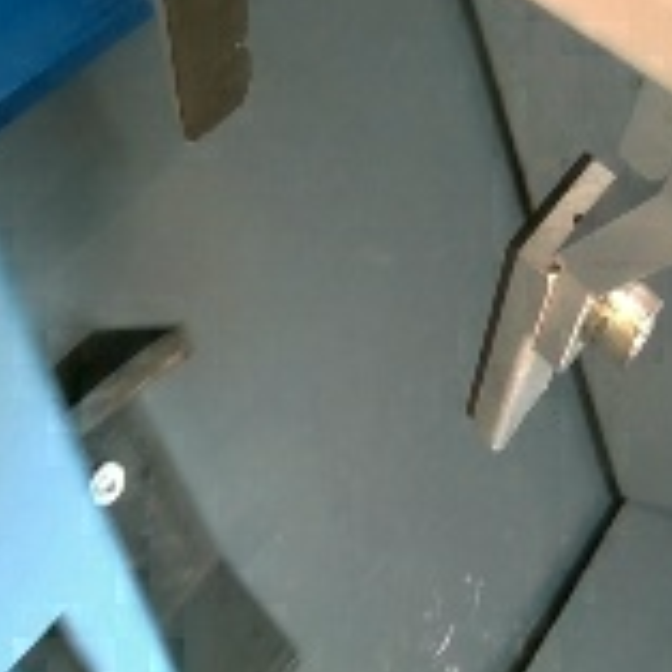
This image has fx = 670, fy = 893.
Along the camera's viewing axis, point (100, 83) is 22.5 cm out.
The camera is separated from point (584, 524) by 38.1 cm.
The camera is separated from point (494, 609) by 33.8 cm.
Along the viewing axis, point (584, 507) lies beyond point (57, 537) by 23.8 cm.
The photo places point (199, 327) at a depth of 24.6 cm.
